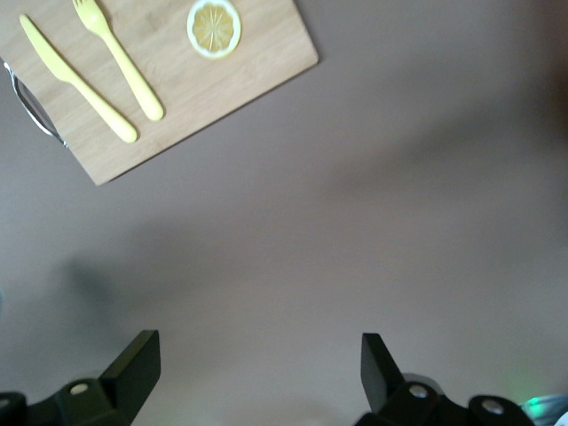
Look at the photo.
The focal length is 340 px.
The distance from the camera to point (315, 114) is 0.405 metres.
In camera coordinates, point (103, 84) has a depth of 0.406 metres.
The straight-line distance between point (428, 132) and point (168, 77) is 0.309 metres.
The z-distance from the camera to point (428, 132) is 0.400 metres.
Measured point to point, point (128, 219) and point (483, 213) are 0.480 metres apart.
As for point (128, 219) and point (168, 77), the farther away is point (128, 219).
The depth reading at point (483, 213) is 0.432 metres.
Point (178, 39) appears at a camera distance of 0.376 metres.
